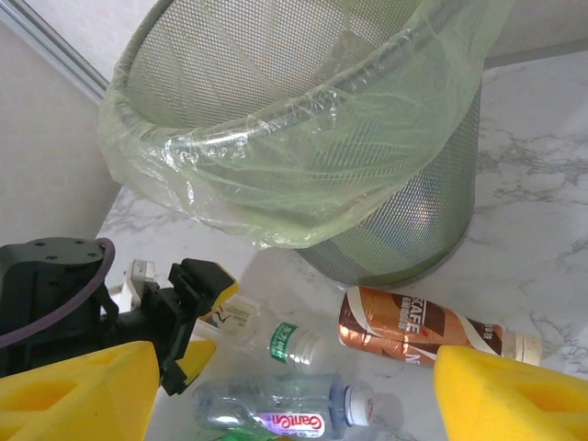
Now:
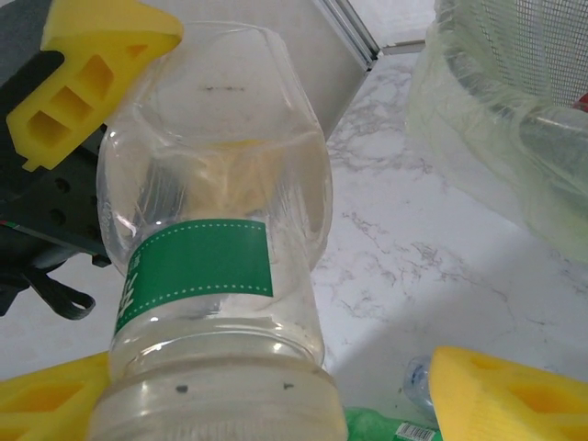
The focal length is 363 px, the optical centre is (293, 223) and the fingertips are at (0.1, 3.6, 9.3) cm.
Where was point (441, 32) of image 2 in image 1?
[110, 91]
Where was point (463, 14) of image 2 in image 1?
[136, 82]
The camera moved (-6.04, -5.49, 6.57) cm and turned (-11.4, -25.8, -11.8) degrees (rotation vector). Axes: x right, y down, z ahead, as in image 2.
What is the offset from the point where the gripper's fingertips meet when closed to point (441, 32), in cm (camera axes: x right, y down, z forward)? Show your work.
In image 1: (110, 91)
Lens distortion: small
With the camera's turn undone = (110, 91) rotated by (11.4, 25.8, 11.8) degrees = (315, 1)
Disparity in x = 315 - 441 = -126 px
Pixels from centre = 315 - 293 = 22 px
Depth = (focal length * move right - pixels from centre * move ahead) / disparity = (363 * (-6.04) - 22 * 6.57) / (-126) = (-2192.52 - 144.54) / (-126) = -2337.06 / (-126) = 18.5 cm
Right of the camera: about 7.7 cm
Down from the camera: about -9.8 cm
Offset = (right, down, depth) - fingertips = (7.7, -9.8, 18.5) - (0.1, 3.6, 9.3) = (7.6, -13.4, 9.2) cm
Is that point where the fingertips would close? no
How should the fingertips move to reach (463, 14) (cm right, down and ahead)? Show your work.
In image 1: (136, 82)
Lens distortion: small
With the camera's turn undone = (136, 82) rotated by (11.4, 25.8, 11.8) degrees = (341, -10)
Disparity in x = 341 - 463 = -122 px
Pixels from centre = 341 - 293 = 48 px
Depth = (focal length * move right - pixels from centre * move ahead) / disparity = (363 * (-6.04) - 48 * 6.57) / (-122) = (-2192.52 - 315.36) / (-122) = -2507.88 / (-122) = 20.6 cm
Right of the camera: about 9.7 cm
Down from the camera: about -12.1 cm
Offset = (right, down, depth) - fingertips = (9.7, -12.1, 20.6) - (0.1, 3.6, 9.3) = (9.6, -15.7, 11.3) cm
Is that point where the fingertips would close? no
